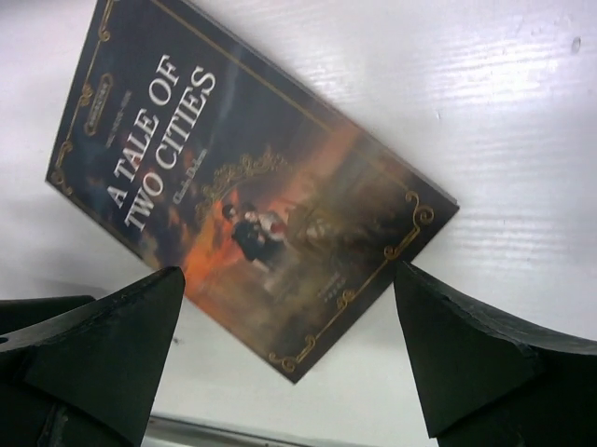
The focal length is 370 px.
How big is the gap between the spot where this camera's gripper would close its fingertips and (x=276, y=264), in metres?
0.057

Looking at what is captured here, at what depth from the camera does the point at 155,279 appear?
125 mm

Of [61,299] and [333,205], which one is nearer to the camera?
[333,205]

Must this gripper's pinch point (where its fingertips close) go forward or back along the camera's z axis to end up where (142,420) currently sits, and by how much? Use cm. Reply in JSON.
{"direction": "back", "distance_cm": 3.8}

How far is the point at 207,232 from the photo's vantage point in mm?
213

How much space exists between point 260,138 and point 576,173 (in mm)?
154

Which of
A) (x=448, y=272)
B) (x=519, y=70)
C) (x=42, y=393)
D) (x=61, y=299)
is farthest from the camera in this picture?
(x=61, y=299)

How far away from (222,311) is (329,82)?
0.147 m

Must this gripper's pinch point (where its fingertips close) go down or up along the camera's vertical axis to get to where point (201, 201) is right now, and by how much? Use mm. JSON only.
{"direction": "up", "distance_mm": 33}

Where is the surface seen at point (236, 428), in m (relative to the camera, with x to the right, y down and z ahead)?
(-0.049, 0.155, 0.278)

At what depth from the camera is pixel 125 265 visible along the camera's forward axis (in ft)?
0.875

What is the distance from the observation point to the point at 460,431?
0.089 meters

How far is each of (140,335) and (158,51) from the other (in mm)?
152

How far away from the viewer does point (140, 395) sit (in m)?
0.110

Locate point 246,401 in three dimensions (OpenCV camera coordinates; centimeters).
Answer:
(-3.9, 12.9, 26.8)

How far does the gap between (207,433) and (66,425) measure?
24.9 centimetres

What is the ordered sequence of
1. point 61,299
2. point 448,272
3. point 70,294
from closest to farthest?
1. point 448,272
2. point 61,299
3. point 70,294

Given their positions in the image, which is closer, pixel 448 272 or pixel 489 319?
pixel 489 319

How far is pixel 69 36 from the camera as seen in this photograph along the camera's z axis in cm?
23.1

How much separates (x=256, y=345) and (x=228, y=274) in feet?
0.159

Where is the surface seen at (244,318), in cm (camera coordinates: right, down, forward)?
(-3.4, 5.6, 22.3)

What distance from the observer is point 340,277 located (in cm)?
19.7

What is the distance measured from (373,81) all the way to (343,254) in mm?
91

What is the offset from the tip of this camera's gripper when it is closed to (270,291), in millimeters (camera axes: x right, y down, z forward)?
(-12, 19, 63)

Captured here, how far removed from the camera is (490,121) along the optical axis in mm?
178

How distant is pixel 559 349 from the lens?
61mm

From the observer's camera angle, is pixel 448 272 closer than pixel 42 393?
No
